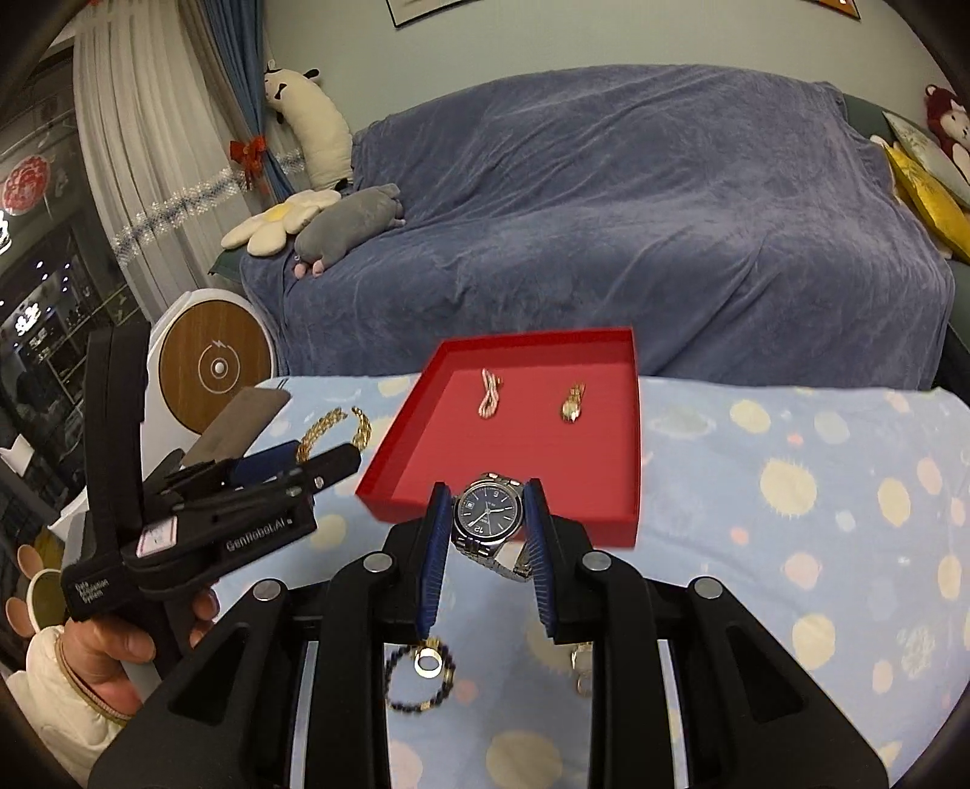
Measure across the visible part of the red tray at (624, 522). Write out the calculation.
True span: about 25.3 cm
Edges: (396, 416), (640, 440)
Span in the image = sqrt((640 - 396)^2 + (440 - 416)^2) = 245 px
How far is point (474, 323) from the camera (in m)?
0.908
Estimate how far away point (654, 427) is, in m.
0.344
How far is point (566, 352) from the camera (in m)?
0.439
